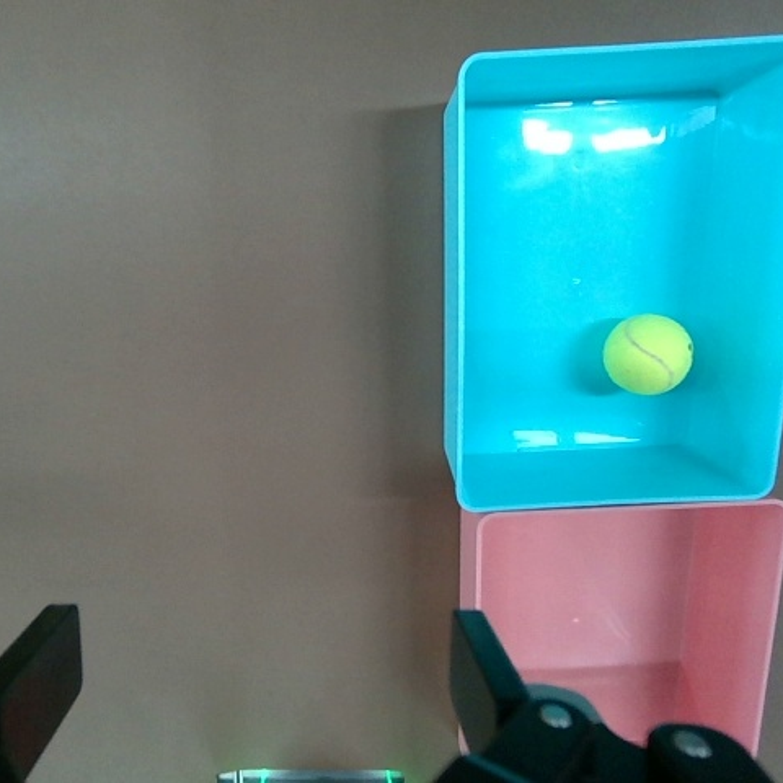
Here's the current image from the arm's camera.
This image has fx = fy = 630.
Q1. tell me up or down in the wrist image to point at the blue bin @ <455, 294>
A1. up

Q2. In this wrist-cam shot, should you move up or down to point straight at the tennis ball @ <648, 354>?
A2. up

Q3. Which side would I find the blue bin @ <455, 294> on relative to my fingers, left or right?
A3. right

